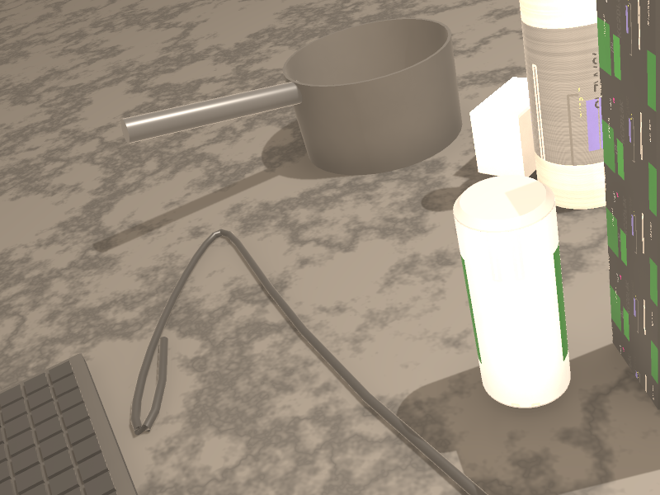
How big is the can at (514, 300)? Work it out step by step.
True span ≈ 13.9 cm
Endpoints: (500, 175), (526, 407)
Span in the image = sqrt((526 - 500)^2 + (407 - 175)^2) = 233 px
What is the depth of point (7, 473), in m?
0.494
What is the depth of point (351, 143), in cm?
73.9
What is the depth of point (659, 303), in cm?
39.7
